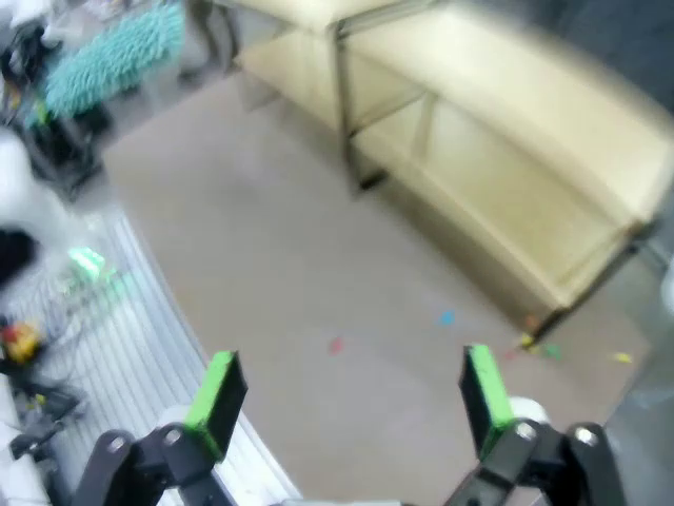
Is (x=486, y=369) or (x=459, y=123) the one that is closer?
(x=486, y=369)

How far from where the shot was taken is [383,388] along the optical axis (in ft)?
1.738

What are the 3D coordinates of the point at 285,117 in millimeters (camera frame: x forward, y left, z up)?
(833, 120, 330)

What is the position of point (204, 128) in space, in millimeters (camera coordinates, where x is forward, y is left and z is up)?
(845, 322, 320)

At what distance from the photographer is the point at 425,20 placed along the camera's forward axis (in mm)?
410

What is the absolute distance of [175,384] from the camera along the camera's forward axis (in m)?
0.694

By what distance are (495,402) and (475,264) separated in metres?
0.549

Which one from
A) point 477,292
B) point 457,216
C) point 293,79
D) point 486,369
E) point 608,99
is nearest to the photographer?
point 486,369

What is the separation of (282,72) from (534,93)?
49.5 centimetres

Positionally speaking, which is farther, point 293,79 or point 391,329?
point 293,79

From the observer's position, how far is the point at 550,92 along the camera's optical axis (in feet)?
1.073

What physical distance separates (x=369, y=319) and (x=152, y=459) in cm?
51.0

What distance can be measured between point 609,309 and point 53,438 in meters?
1.184

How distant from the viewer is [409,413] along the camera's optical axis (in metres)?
0.507

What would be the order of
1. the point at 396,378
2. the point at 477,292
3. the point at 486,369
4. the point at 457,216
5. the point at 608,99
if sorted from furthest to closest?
the point at 477,292
the point at 396,378
the point at 457,216
the point at 608,99
the point at 486,369

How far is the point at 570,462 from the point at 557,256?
0.426m

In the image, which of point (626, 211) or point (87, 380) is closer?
point (626, 211)

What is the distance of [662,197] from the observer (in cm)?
25.0

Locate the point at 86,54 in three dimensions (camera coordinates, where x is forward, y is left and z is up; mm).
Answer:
(432, 387, 318)

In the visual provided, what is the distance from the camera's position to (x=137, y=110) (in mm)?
2248

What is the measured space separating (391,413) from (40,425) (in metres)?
0.771

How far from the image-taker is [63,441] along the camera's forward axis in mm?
631

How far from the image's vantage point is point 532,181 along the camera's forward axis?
496mm
